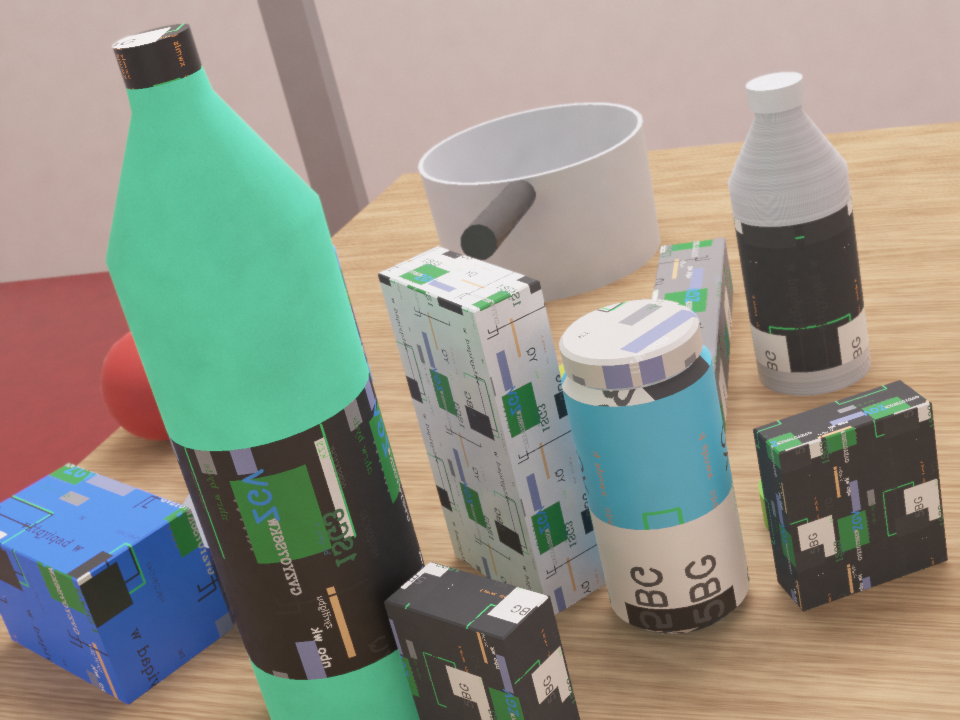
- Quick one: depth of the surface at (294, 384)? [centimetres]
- 55.4 cm
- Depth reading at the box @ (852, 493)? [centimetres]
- 62.1 cm
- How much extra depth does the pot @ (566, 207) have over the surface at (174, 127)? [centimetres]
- 46.2 cm
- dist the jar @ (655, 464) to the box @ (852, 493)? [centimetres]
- 9.2 cm
